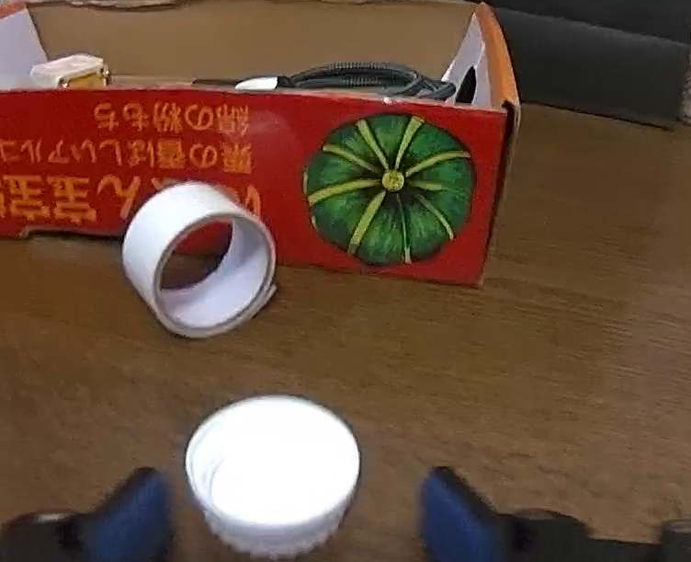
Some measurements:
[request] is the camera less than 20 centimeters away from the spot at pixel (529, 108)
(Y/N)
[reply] N
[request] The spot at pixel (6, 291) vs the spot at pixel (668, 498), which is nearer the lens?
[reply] the spot at pixel (668, 498)
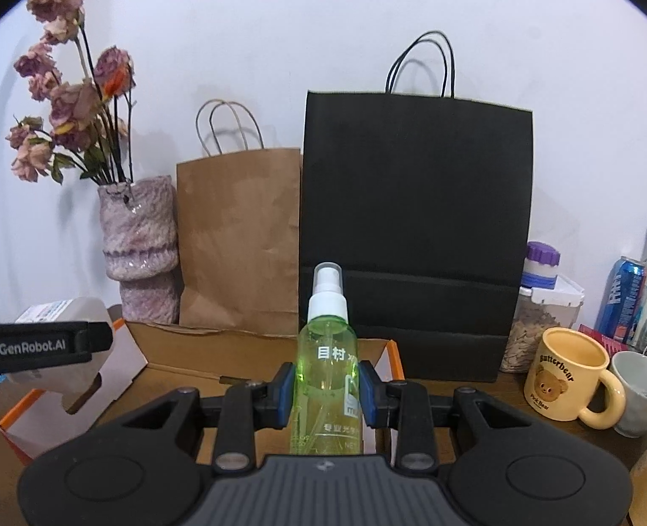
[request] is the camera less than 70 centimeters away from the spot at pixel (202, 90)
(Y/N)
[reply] Y
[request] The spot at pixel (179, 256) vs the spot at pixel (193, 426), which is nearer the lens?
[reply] the spot at pixel (193, 426)
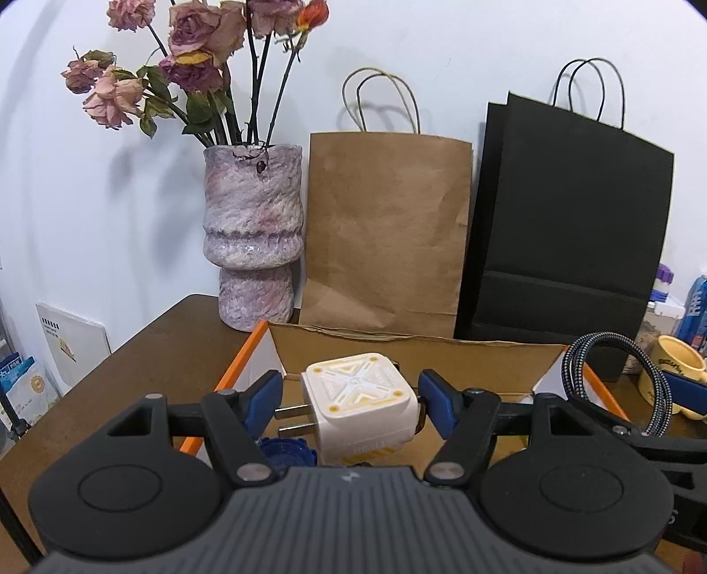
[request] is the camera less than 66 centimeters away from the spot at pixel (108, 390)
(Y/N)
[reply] Y
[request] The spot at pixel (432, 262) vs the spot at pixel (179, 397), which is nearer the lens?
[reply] the spot at pixel (179, 397)
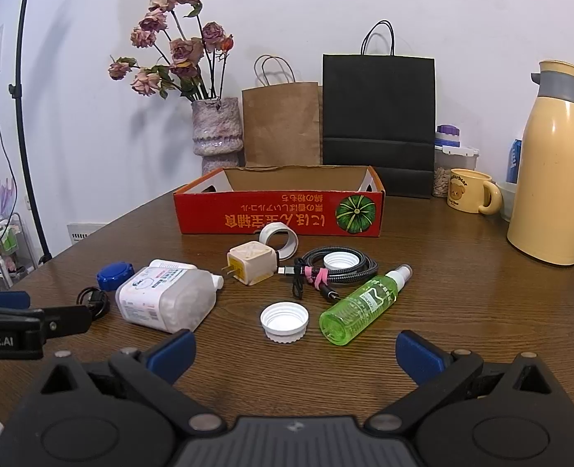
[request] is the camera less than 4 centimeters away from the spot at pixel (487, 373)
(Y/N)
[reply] N
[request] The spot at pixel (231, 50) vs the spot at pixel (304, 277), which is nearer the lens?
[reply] the spot at pixel (304, 277)
